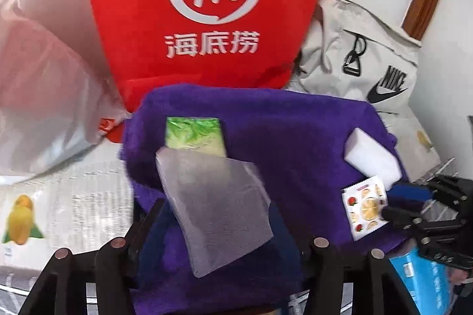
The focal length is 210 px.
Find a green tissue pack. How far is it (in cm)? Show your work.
Pixel: (194, 137)
Endpoints: (165, 135), (223, 137)
Apparent span = √((223 − 165)² + (137 − 135)²) = 58 px
True span ≈ 5.8 cm
Distance from the camera = focal length × true span / apparent span = 210 × 5.8 / 58 = 21.0 cm
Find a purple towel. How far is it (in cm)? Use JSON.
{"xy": [303, 131], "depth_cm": 24.6}
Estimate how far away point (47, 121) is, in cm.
14.2
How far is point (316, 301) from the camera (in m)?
0.04
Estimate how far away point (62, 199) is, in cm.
17.5
